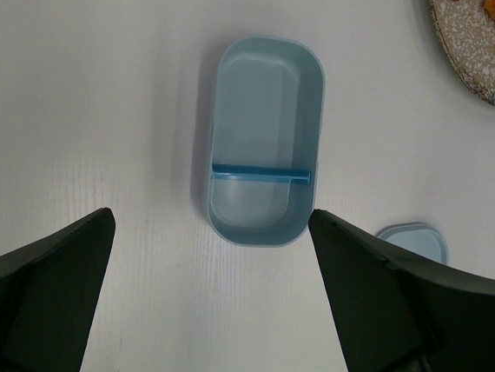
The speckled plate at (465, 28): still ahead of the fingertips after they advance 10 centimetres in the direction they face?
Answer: Yes
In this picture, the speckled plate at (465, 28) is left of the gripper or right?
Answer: right
